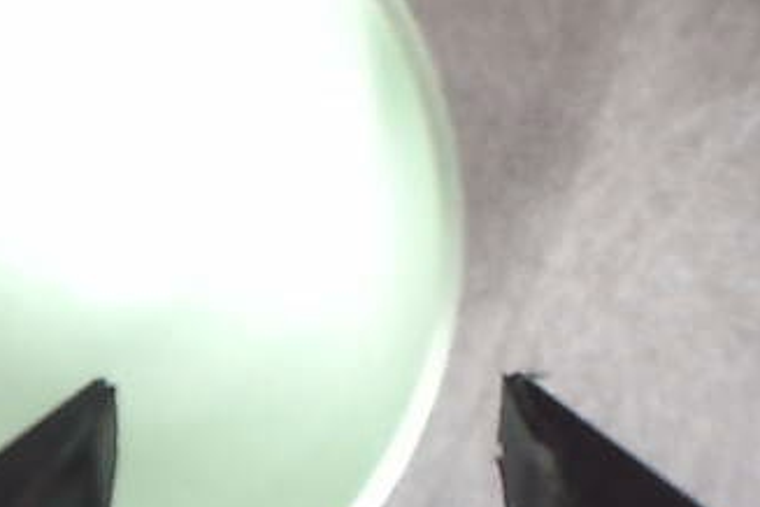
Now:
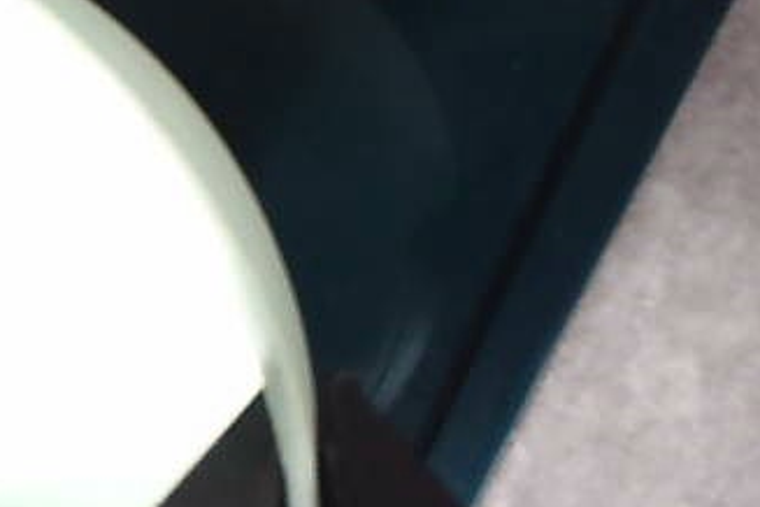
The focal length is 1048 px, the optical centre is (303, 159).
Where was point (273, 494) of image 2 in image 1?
on the gripper
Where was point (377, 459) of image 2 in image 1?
on the gripper
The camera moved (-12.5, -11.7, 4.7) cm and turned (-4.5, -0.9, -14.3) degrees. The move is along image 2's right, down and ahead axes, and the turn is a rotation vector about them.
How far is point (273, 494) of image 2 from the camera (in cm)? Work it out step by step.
Match in image 1: it moves with the camera, so can't triangulate
Estimated depth ≈ 9.6 cm
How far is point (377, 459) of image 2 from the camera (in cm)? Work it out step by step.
Match in image 1: it moves with the camera, so can't triangulate
Estimated depth ≈ 10.2 cm
